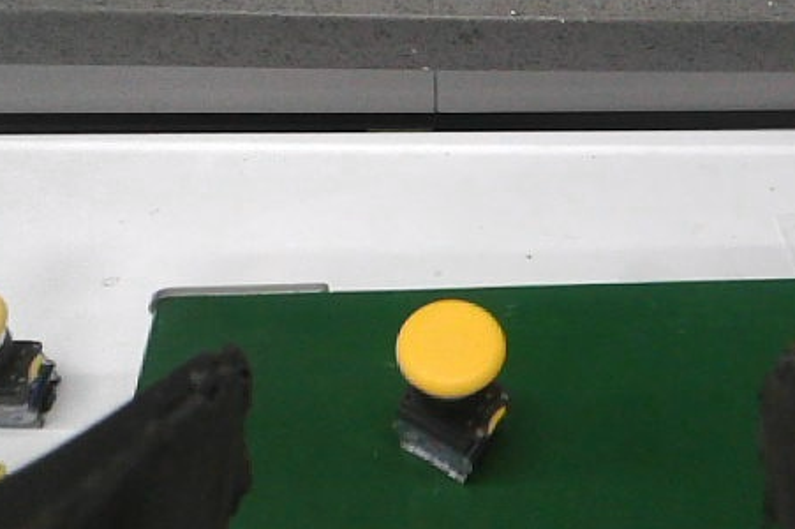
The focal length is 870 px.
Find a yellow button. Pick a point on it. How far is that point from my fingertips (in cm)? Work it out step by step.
Where the fingertips would meet: at (509, 459), depth: about 11.6 cm
Yellow button: at (450, 341), depth: about 31.4 cm
Ahead = object depth - fingertip depth = 31.4 - 11.6 = 19.8 cm
Right of the fingertips: about -2.2 cm
Down from the fingertips: about 1.3 cm
Distance = sqrt(ahead^2 + right^2 + down^2) = sqrt(19.8^2 + (-2.2)^2 + 1.3^2) = 20.0 cm
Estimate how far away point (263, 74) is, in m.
0.536
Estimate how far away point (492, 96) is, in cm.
56.5
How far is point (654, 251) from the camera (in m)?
0.518
